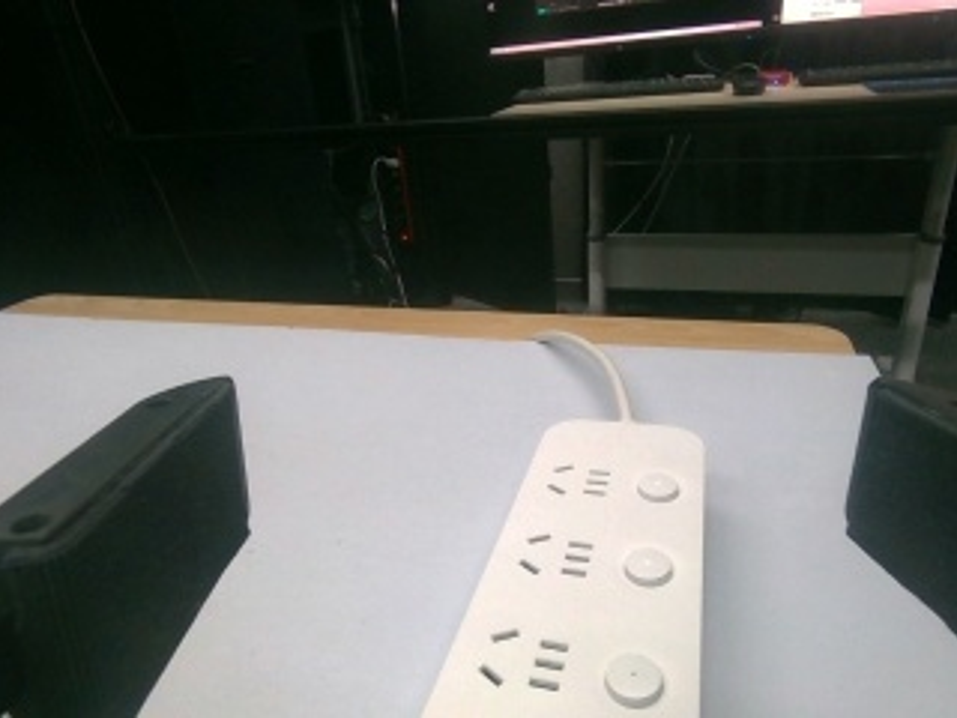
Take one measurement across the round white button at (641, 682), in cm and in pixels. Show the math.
Real span ≈ 1.4 cm
Opposite edges: (605, 682), (662, 682)
Apparent span = 662 − 605 = 57 px
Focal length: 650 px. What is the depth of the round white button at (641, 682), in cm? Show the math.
Distance from the camera = focal length × real span ÷ apparent span = 650 × 1.4 ÷ 57 = 16.0 cm
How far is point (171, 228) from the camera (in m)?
1.483
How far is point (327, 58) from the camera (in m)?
1.999
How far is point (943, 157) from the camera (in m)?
1.404
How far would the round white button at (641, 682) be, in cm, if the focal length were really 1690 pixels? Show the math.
Distance from the camera = focal length × real span ÷ apparent span = 1690 × 1.4 ÷ 57 = 41.5 cm
